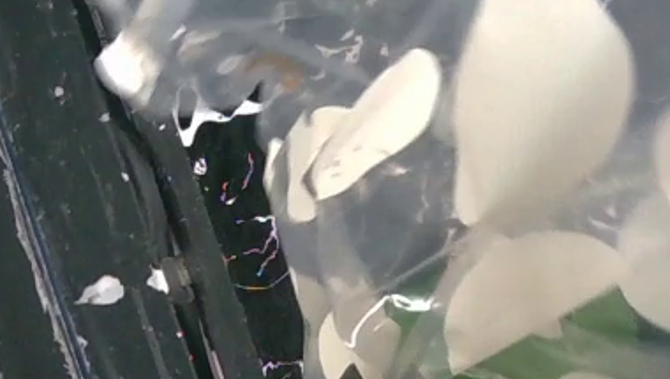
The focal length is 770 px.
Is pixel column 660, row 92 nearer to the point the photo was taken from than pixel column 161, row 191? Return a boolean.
true
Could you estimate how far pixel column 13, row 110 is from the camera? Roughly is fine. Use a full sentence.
Judging by eye, pixel column 13, row 110 is 0.37 meters from the camera.
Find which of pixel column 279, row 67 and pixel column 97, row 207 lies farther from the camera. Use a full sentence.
Of pixel column 279, row 67 and pixel column 97, row 207, the one with the larger depth is pixel column 97, row 207.
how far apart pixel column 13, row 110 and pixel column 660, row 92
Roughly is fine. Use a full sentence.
Pixel column 660, row 92 lies at a distance from pixel column 13, row 110 of about 0.29 meters.
